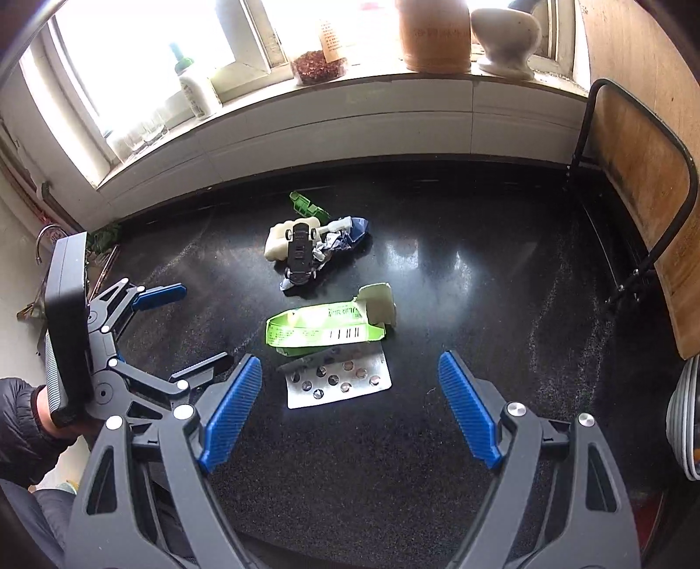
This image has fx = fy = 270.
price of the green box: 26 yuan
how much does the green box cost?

26 yuan

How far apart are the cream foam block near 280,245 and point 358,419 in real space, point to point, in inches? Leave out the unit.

9.2

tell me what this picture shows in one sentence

a gripper with blue-padded jaws reaches over a dark countertop by a window, where an opened green box, an empty-looking blister pack and a small pile of odds and ends are lying, with another gripper held at the left.

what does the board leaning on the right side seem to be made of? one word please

wood

